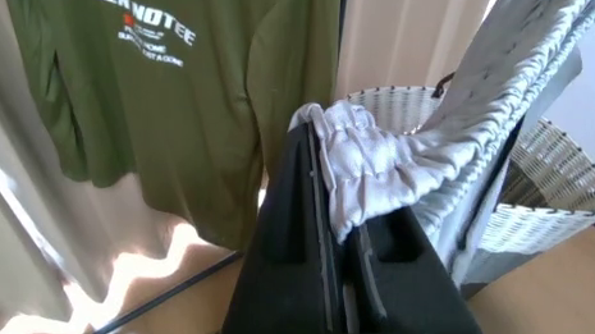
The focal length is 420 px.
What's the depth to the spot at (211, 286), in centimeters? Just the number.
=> 112.3
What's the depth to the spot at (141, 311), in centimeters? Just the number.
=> 106.1
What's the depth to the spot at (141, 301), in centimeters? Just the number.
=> 108.1
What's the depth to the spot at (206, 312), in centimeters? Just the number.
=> 107.4
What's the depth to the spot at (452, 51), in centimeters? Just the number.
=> 141.3
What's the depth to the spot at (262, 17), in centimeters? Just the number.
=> 42.7
